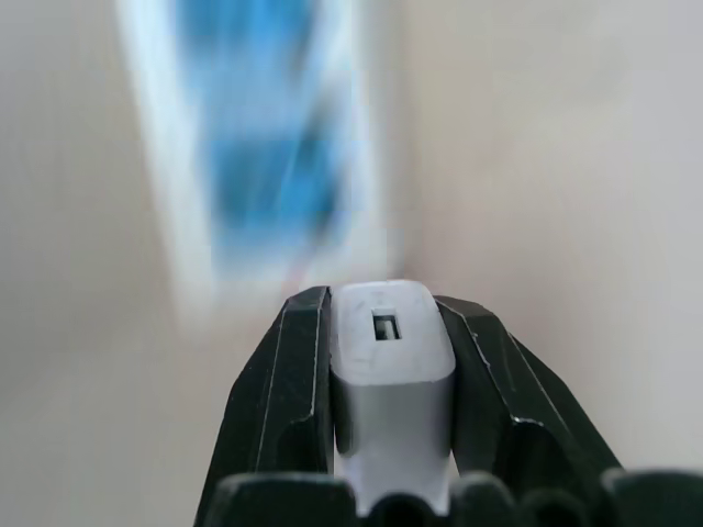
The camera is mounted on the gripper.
[request] How far away does the point at (357, 150) sit from the point where this was shot?
[reply] Somewhere near 141 mm.
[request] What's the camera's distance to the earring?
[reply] This image doesn't seem to have an earring in it.
[request] What's the camera depth reading for the point at (413, 472)?
[reply] Looks like 81 mm.
